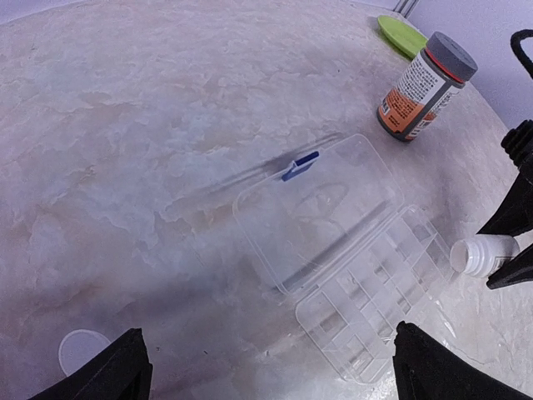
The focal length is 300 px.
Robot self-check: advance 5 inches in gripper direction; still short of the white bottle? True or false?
false
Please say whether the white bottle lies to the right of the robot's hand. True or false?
true
